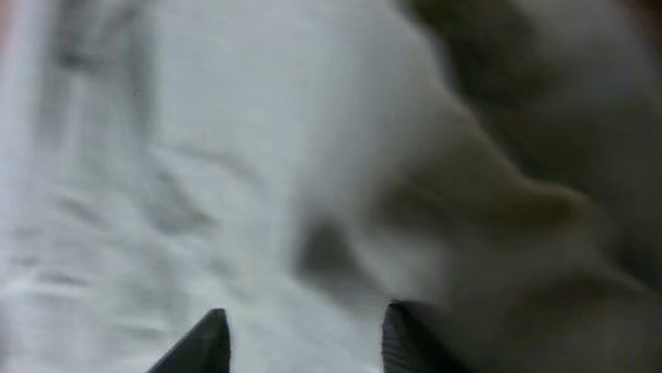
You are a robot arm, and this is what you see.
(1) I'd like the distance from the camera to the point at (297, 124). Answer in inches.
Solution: Roughly 4.2 in.
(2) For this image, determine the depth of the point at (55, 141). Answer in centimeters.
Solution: Roughly 20.2 cm.
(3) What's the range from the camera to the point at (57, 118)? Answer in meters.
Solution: Roughly 0.198 m.
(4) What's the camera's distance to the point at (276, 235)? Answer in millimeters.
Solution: Roughly 115 mm.
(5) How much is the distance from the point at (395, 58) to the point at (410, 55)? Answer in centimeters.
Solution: Roughly 0.3 cm.
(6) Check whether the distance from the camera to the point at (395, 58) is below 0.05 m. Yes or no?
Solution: No.
